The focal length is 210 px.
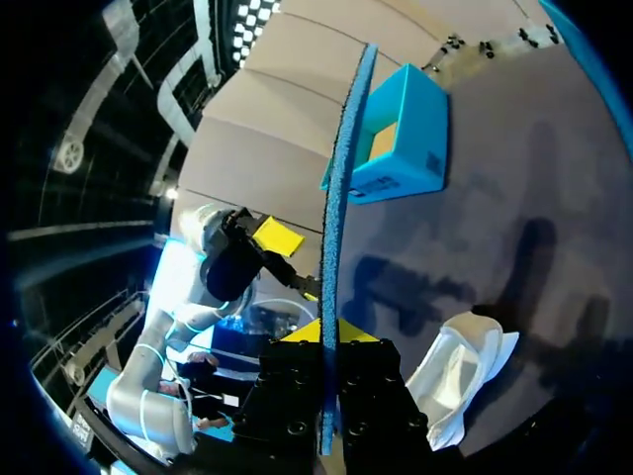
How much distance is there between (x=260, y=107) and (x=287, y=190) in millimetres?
831

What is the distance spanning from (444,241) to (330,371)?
1.100ft

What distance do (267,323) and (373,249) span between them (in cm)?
190.3

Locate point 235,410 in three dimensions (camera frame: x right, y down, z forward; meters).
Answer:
(-0.641, 1.127, 0.957)

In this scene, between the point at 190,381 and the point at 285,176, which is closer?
the point at 190,381

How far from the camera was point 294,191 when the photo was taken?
5.770 ft

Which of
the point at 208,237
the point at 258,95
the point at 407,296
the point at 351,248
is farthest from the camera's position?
the point at 258,95

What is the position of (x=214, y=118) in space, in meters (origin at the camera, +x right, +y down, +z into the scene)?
(-0.993, -1.064, 1.333)

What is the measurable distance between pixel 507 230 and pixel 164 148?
21.924 ft

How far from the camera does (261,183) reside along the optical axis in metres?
1.661

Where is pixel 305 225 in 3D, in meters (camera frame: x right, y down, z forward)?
(-0.235, -0.166, 1.891)

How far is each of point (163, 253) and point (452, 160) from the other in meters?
1.981

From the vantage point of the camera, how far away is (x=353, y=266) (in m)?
0.611

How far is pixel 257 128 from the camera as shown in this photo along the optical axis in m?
1.475

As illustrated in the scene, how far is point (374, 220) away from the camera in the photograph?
1.899 feet

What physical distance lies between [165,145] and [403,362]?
661.8 cm

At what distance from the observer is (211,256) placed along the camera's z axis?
0.238 m

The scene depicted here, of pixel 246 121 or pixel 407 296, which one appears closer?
pixel 407 296

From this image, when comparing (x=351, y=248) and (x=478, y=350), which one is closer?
(x=478, y=350)

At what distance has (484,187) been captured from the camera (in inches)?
10.86

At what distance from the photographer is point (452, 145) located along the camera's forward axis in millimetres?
357

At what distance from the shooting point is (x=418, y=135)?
33.3 centimetres

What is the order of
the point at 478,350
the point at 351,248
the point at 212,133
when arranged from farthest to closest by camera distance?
the point at 212,133
the point at 351,248
the point at 478,350
